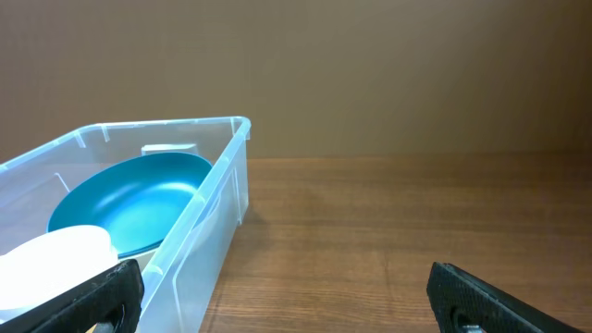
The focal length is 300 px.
The spot at pixel (71, 85) further away than the spot at pixel (471, 215)? (yes/no) -> Yes.
Measure the straight-line distance from the spot at pixel (71, 85) to the spot at pixel (147, 178). -> Approximately 13in.
Please compute the straight-line distance between the spot at pixel (427, 85) and the spot at pixel (160, 129). -> Approximately 18in.
